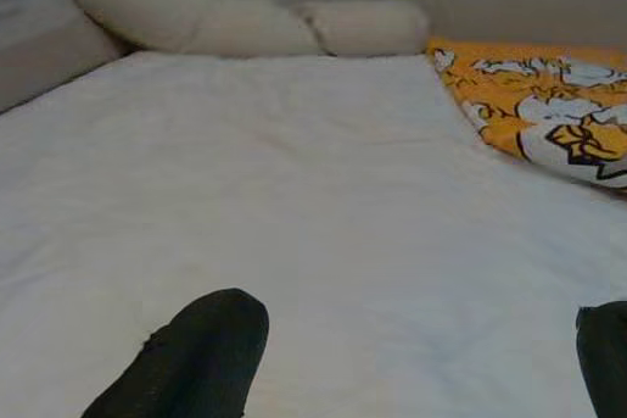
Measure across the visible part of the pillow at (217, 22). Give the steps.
True size ≈ 40.4 cm
Edges: (100, 22), (302, 22)
Size in pixels = 302 - 100 = 202 px
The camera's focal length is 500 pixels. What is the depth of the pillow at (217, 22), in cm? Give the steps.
Distance = focal length · true size / size in pixels = 500 · 40.4 / 202 = 100.0 cm
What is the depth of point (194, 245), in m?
0.458
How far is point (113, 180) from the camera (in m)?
0.561
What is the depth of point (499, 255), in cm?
45.9
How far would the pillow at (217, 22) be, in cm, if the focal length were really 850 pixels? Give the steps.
Distance = focal length · true size / size in pixels = 850 · 40.4 / 202 = 170.0 cm
